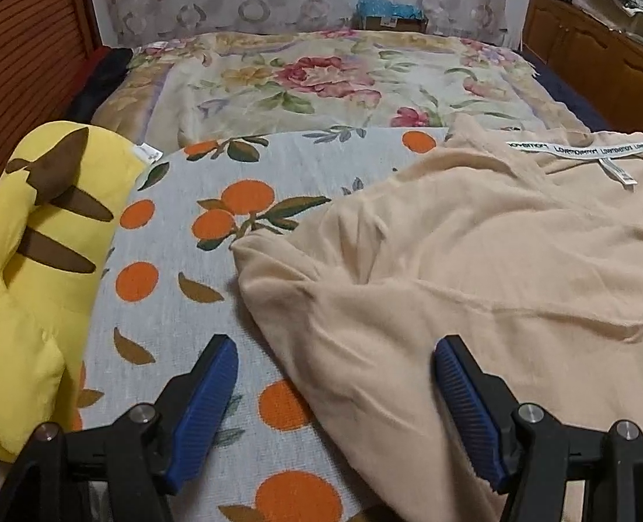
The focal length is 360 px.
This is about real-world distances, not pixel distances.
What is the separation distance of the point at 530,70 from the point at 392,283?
1.288 m

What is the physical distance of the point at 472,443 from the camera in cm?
7.7

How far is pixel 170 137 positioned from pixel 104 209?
1.235 ft

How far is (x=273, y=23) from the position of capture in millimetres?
1529

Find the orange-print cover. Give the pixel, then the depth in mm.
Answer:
(247, 444), 106 mm

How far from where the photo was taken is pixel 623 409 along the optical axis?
9.6 centimetres

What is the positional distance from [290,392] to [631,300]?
16.3 centimetres

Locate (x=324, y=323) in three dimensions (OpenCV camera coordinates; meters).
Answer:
(0.001, 0.019, 0.110)

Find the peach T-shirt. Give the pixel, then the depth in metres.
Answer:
[545, 281], 0.132 metres

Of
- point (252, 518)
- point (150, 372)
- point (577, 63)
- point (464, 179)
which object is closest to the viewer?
point (252, 518)

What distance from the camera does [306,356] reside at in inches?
4.27

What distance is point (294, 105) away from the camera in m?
0.736

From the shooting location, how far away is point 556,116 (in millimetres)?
773

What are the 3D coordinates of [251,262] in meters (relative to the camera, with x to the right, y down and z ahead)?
(-0.025, 0.000, 0.129)

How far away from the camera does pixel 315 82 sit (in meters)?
0.820

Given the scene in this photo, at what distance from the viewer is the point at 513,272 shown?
0.136 meters

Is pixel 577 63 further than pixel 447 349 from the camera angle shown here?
Yes

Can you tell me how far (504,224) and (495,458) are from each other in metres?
0.116

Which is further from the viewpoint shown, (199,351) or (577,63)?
(577,63)
